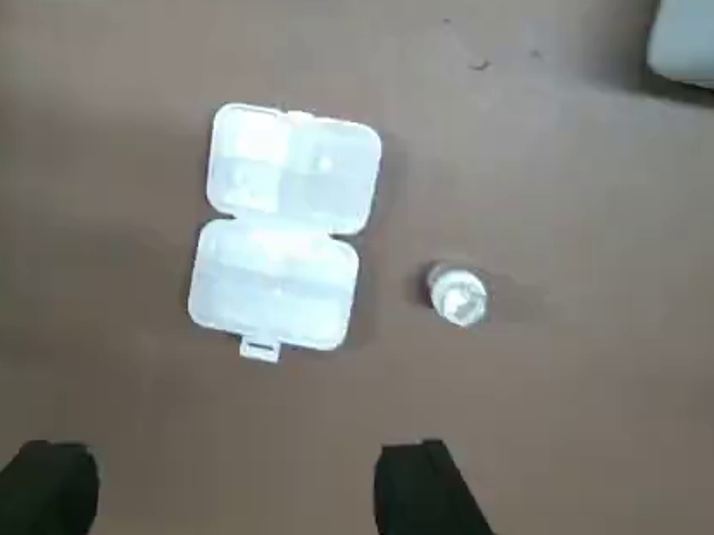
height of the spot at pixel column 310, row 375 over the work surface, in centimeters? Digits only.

0.0

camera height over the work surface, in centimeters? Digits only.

46.0

